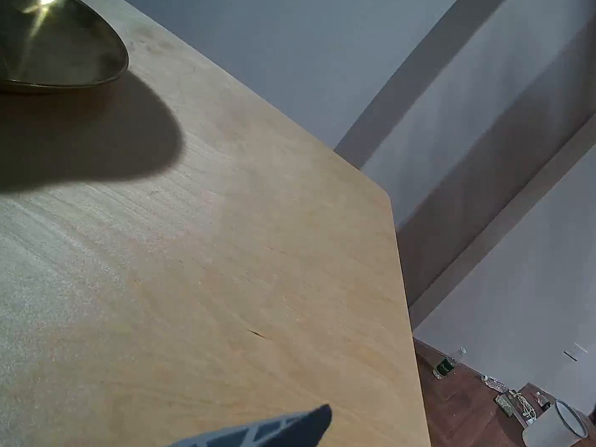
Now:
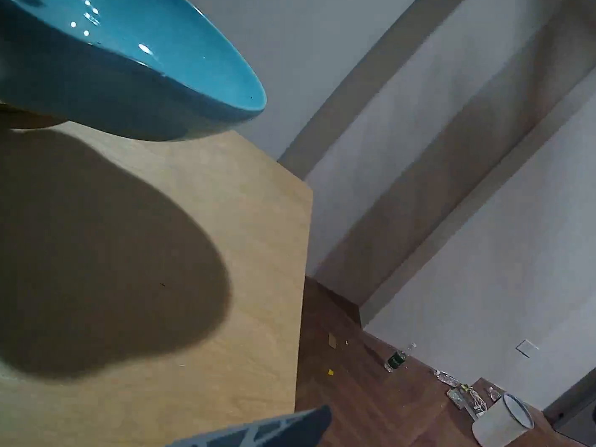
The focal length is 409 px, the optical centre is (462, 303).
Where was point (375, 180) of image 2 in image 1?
[423, 180]
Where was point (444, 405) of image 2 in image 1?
[494, 413]
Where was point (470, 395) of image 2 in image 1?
[519, 401]
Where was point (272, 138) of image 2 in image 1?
[319, 139]
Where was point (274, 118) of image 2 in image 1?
[323, 117]
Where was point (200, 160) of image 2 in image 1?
[273, 159]
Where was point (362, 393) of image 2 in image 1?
hidden
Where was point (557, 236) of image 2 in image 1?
out of view
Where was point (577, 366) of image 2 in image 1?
out of view
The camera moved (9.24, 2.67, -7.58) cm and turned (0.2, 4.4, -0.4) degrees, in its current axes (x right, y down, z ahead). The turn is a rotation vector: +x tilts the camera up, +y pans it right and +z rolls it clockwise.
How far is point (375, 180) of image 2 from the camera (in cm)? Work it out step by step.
Match in image 1: (423, 180)
Lens distortion: small
Corrected for the turn = (423, 180) rotated by (-0.2, -4.4, 0.4) degrees = (392, 180)
Disparity in x = 392 - 375 = 17 px
Pixels from centre = 392 - 462 = -70 px
Depth = (focal length * move right - pixels from centre * move ahead) / disparity = (409 * 9.24 - (-70) * (-7.58)) / 17 = (3779.16 - 530.6) / 17 = 3248.56 / 17 = 191.1 cm
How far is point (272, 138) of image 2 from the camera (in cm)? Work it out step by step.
Match in image 1: (319, 139)
Lens distortion: too large to triangulate
Estimated depth: about 145.9 cm
